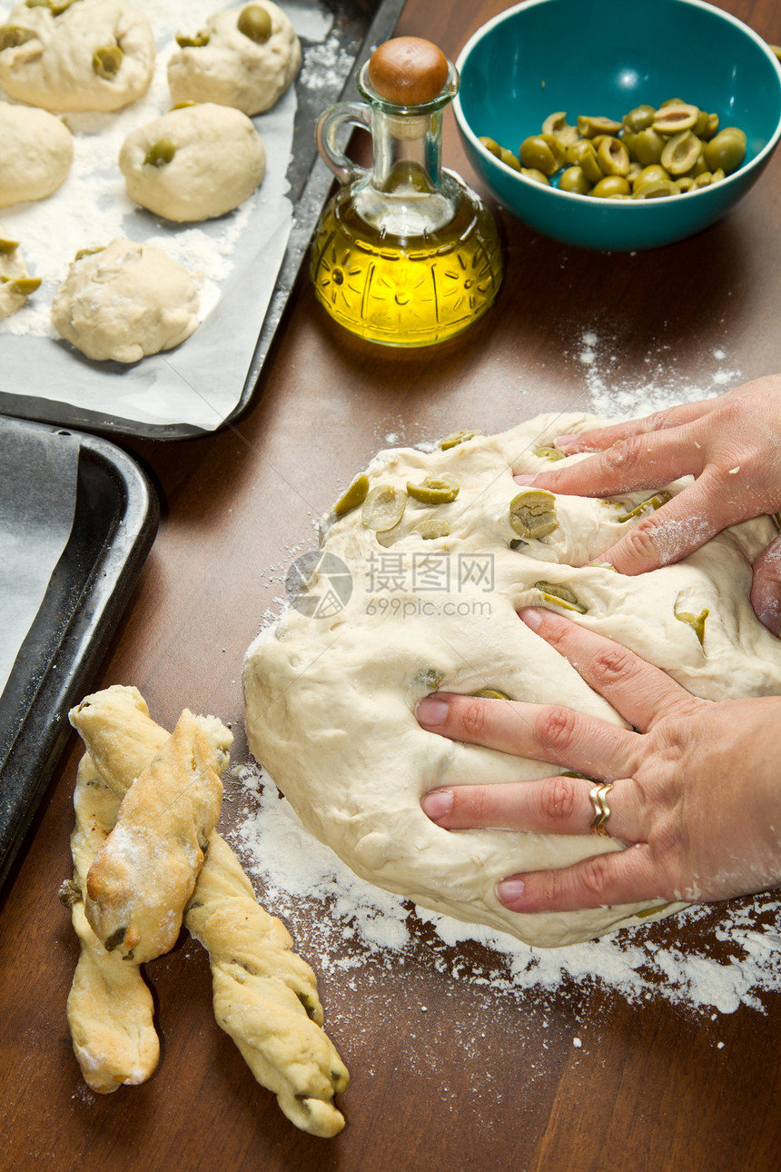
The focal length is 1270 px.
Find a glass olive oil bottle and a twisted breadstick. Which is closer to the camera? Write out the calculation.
Glass olive oil bottle: at (401, 211), depth ≈ 56.8 cm
Twisted breadstick: at (232, 933), depth ≈ 44.5 cm
Comparison: 44.5 < 56.8
Answer: twisted breadstick
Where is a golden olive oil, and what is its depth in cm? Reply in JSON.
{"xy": [405, 274], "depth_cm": 57.4}
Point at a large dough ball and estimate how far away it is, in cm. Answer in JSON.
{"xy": [193, 162], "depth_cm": 62.8}
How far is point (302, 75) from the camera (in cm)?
69.3
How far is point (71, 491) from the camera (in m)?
0.532
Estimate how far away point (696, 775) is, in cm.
43.3
